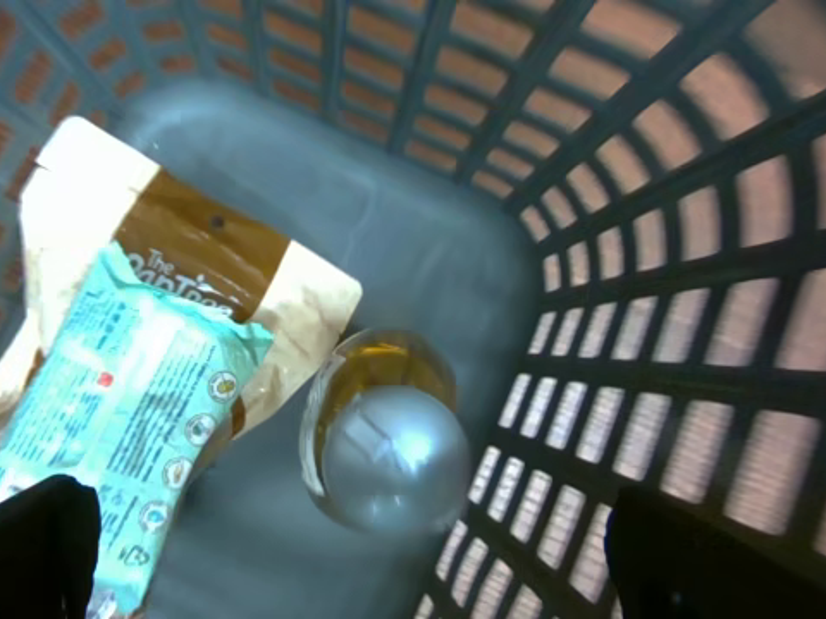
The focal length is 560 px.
How long is a straight line from the fingertips to the green packet near (152, 361) in millimeters? Leave out the unit.

151

